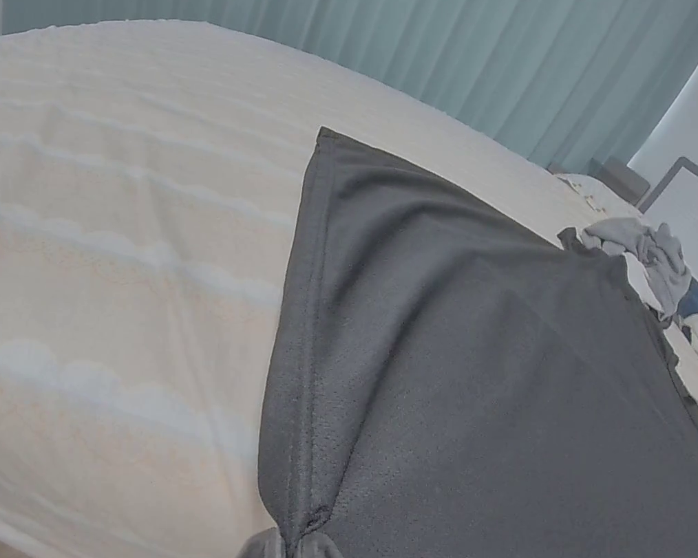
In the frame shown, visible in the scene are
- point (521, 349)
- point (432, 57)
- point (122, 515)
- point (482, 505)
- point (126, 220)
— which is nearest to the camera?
point (122, 515)

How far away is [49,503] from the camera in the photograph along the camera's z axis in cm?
10.1

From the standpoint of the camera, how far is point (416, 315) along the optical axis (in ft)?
0.66

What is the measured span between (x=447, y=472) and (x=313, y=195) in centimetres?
20.8

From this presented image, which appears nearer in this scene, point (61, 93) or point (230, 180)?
point (230, 180)

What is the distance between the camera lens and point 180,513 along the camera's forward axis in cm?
10.5

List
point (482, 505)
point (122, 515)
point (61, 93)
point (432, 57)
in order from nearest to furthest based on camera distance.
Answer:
point (122, 515), point (482, 505), point (61, 93), point (432, 57)

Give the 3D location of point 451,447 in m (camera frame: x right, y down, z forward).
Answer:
(0.047, 0.071, 0.145)

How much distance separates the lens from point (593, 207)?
123.6cm

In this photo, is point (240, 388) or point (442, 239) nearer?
point (240, 388)

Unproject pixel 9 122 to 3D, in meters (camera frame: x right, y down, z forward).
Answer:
(-0.260, -0.144, 0.206)

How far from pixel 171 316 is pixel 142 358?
0.98 inches

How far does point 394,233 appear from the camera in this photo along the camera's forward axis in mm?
267

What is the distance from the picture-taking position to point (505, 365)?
0.663 ft

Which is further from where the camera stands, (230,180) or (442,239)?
(442,239)

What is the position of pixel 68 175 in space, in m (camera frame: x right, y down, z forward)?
(-0.171, -0.074, 0.185)

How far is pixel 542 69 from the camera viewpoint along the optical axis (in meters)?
1.47

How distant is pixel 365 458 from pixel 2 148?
11.84 inches

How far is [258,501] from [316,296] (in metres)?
0.10

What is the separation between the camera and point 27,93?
25.5 cm

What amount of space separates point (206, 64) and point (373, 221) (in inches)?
19.32

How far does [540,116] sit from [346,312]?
1870mm

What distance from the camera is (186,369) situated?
0.13 m
